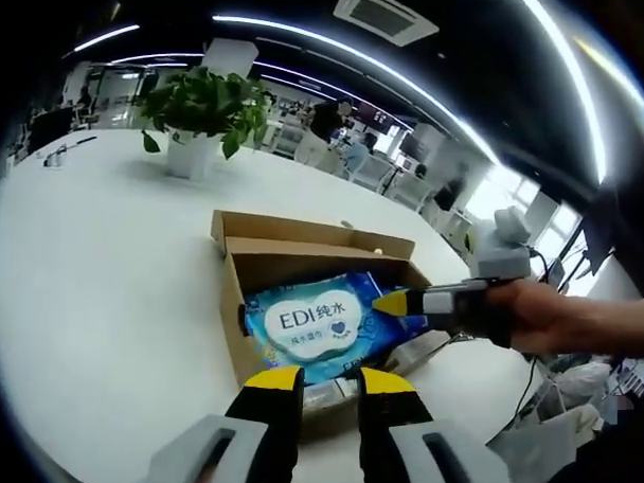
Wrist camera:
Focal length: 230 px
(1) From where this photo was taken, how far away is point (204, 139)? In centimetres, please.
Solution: 43.9 cm.
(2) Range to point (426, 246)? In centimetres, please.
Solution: 80.3 cm.
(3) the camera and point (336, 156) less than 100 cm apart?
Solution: No.
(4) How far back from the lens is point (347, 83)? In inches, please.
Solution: 181.7 in.
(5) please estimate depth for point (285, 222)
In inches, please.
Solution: 15.3 in.
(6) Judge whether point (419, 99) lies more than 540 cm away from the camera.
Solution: No.
